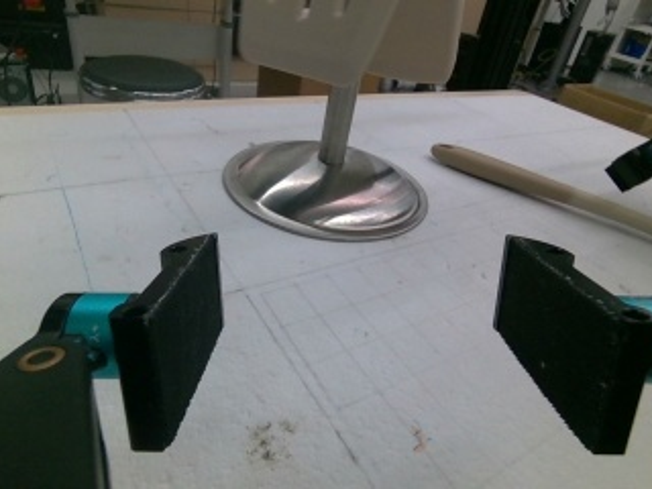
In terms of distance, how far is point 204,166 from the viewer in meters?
0.33

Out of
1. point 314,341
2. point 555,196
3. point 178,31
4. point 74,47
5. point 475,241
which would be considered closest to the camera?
point 314,341

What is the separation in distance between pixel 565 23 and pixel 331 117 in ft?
11.40

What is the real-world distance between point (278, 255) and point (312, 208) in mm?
48

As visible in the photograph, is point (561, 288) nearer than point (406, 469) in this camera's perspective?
Yes

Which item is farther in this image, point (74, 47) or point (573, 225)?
point (74, 47)

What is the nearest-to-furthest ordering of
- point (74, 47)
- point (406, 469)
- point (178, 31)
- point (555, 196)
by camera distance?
point (406, 469)
point (555, 196)
point (74, 47)
point (178, 31)

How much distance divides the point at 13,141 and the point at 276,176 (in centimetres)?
19.2

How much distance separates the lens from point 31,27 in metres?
2.18

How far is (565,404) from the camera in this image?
0.270 feet

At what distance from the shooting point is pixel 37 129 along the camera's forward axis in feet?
1.09

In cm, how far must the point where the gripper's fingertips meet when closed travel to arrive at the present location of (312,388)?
8.3

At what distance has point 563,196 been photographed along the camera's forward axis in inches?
13.71

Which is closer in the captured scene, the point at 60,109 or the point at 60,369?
the point at 60,369

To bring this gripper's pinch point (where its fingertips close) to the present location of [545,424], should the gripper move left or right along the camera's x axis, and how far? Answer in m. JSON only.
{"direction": "right", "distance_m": 0.082}

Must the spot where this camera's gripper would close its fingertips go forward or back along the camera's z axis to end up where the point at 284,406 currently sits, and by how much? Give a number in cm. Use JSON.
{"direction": "forward", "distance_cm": 5.6}

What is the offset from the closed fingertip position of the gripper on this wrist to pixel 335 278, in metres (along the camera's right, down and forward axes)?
(-0.003, 0.011, 0.125)

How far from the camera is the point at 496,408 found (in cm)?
18.5

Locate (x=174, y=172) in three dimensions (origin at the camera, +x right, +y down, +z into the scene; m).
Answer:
(-0.107, -0.051, 0.310)

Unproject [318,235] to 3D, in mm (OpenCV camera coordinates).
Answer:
(-4, -5, 267)

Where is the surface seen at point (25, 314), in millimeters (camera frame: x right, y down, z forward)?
(-129, 30, 186)

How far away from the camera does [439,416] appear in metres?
0.18

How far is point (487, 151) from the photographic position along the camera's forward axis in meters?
0.44

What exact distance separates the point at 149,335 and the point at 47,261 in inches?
7.24

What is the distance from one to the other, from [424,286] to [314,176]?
0.371ft

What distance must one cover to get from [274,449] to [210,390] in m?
0.03

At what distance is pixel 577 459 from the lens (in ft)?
0.56
